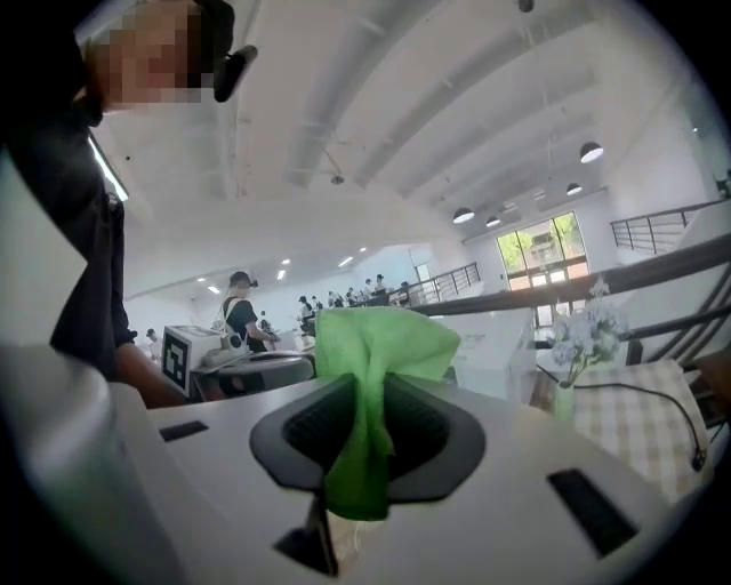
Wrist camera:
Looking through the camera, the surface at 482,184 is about 3.81m away.
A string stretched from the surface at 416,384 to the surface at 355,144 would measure 3.45m.
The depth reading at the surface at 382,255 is 5.14m.
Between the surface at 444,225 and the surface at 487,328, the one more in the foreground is the surface at 487,328.
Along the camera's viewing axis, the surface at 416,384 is 0.08m out.
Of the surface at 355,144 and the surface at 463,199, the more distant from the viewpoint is the surface at 463,199.
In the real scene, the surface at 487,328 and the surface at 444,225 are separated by 5.64m, point to point.
